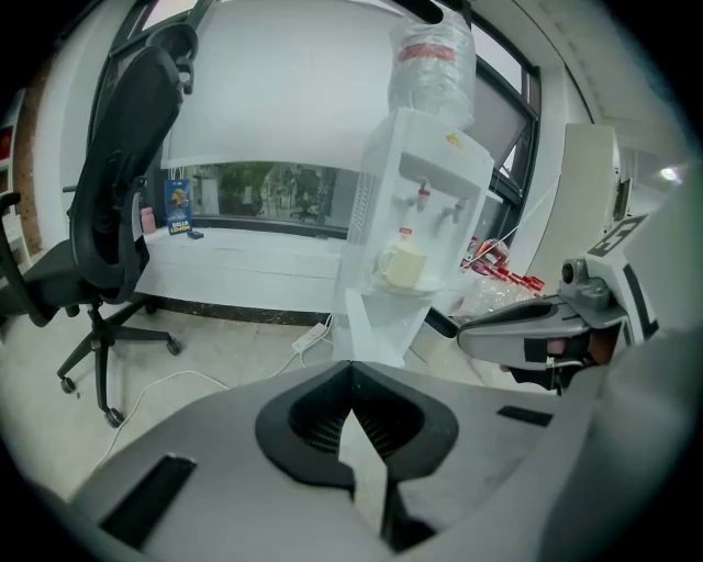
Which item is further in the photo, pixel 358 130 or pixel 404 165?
pixel 358 130

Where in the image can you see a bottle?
[435,52]

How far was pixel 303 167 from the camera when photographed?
2.555ft

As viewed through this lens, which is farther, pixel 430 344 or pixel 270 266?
pixel 430 344

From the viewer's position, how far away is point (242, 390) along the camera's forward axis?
6.5cm

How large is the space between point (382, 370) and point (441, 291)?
0.46 metres

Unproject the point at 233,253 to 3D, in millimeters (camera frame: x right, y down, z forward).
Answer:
(-476, -113, 592)

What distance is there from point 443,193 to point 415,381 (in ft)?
1.47

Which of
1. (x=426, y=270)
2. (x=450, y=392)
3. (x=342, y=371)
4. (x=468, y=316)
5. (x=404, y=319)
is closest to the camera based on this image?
(x=450, y=392)

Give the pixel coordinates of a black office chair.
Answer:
[103,232]

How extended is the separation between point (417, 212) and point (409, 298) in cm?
23.7

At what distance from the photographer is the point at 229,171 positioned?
0.71 m

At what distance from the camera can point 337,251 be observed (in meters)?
0.76

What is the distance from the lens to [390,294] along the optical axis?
0.45 metres

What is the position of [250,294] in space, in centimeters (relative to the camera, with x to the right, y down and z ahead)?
(-45.1, 6.4, 68.9)

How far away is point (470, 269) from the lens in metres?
1.05

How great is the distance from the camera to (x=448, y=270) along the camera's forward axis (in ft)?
1.50

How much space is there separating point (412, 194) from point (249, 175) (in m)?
0.89

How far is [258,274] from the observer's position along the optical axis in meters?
0.66
